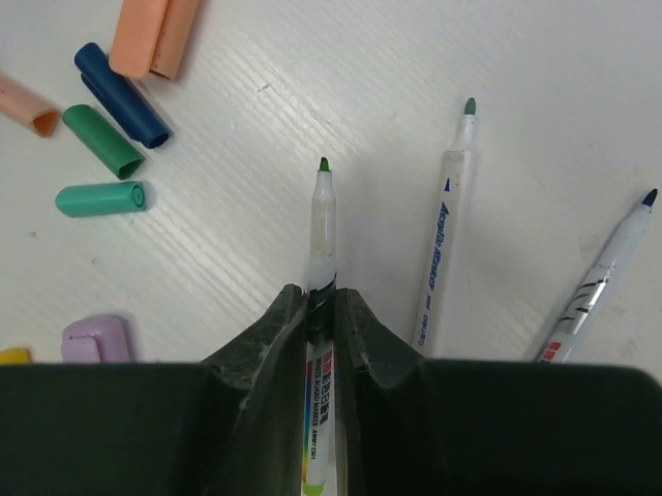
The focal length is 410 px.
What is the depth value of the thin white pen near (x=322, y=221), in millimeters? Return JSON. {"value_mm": 129}
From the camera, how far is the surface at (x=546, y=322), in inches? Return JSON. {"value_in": 6.4}
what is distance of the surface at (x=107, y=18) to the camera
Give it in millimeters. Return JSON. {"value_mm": 155}
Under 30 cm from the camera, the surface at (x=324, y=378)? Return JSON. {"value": true}
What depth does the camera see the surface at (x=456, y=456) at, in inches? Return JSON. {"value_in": 1.1}
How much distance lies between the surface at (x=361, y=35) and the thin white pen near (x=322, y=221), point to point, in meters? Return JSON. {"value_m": 0.076}
